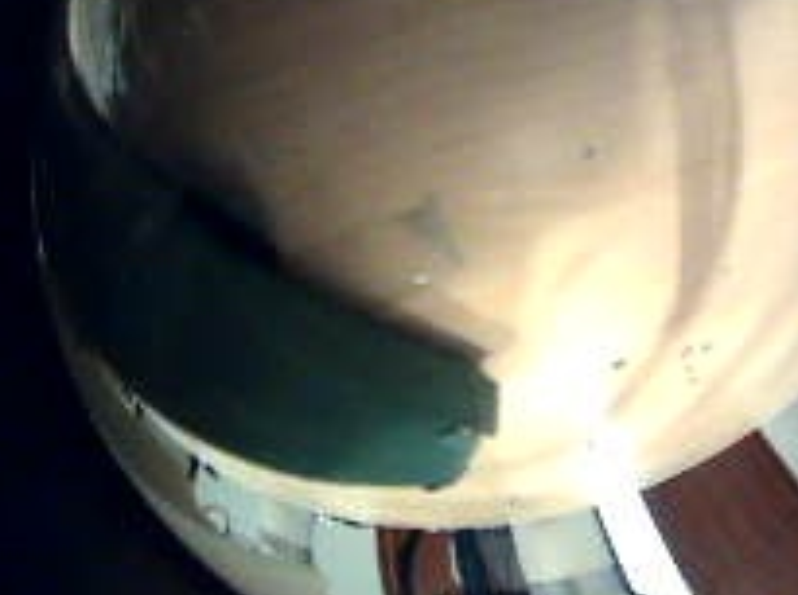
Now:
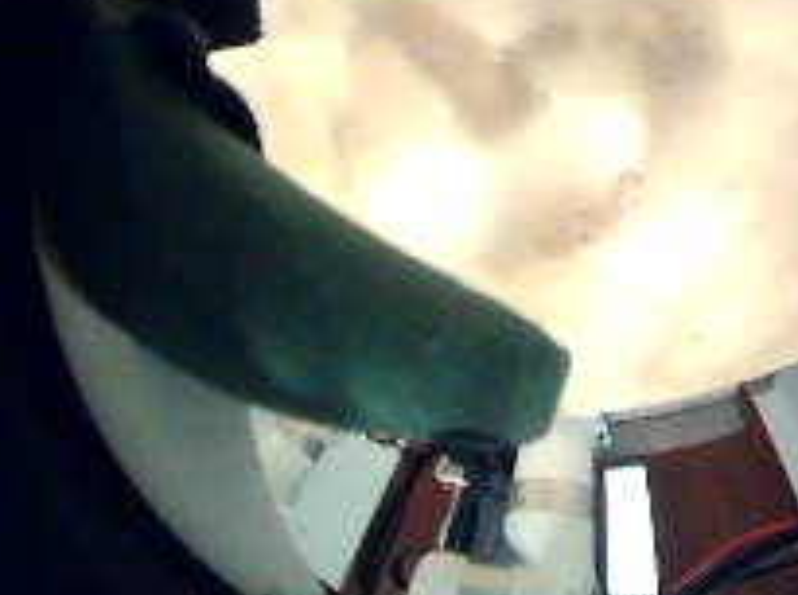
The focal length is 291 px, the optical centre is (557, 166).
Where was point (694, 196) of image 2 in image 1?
[786, 327]
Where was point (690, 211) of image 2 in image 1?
[772, 349]
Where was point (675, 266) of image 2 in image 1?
[725, 409]
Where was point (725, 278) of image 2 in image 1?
[779, 383]
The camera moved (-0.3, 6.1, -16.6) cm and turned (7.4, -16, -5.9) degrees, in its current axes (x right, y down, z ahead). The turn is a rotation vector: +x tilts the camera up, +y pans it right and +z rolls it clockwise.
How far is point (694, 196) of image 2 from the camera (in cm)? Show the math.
In image 1: (786, 327)
Lens distortion: too large to triangulate
Estimated depth ≈ 21.7 cm
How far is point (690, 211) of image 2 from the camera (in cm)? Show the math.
In image 1: (772, 349)
Lens distortion: too large to triangulate
Estimated depth ≈ 22.0 cm
